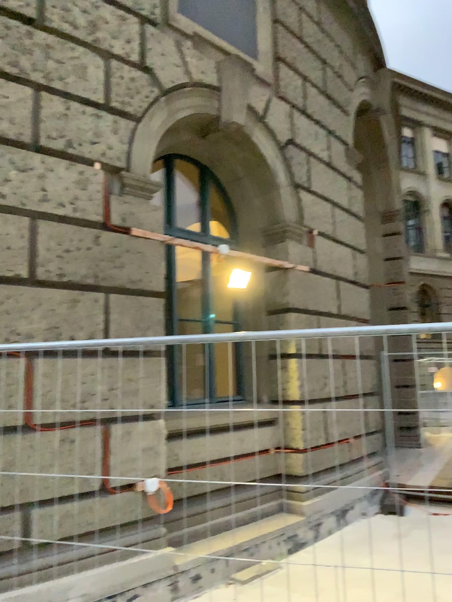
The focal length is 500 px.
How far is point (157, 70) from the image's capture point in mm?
4633

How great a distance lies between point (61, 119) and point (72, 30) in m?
0.80

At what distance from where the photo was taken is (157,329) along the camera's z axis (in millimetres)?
4316

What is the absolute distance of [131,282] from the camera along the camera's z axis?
162 inches

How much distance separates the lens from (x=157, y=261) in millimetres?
4336

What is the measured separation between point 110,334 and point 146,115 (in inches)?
78.7

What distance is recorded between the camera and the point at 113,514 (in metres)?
3.59

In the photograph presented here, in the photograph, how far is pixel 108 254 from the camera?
4.00 meters

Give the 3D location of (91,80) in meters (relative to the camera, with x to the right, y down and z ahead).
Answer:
(-1.10, -1.78, 4.14)

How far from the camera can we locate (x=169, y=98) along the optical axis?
15.4ft

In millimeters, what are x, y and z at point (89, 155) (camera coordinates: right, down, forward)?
(-1095, -1126, 4047)

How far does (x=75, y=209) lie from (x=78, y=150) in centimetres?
50

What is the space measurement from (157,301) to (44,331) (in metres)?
1.04

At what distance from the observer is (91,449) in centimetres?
359

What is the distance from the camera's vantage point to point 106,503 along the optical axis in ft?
11.6

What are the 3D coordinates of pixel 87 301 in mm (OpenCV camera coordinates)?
(-1054, 50, 3828)
